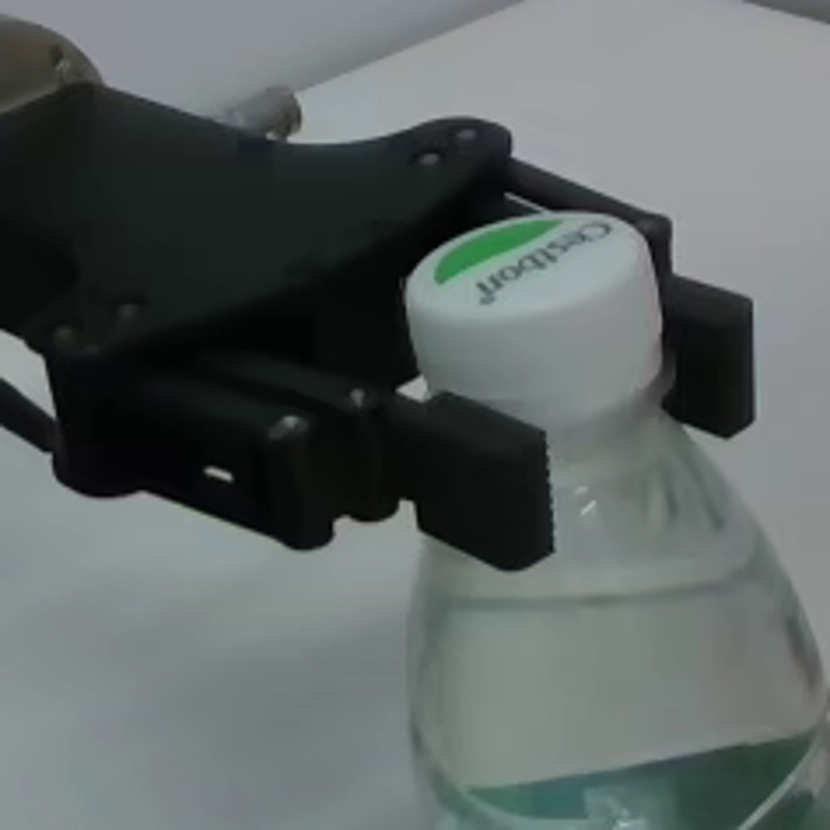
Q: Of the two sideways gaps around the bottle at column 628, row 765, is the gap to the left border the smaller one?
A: no
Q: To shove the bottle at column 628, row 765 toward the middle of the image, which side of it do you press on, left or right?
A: right
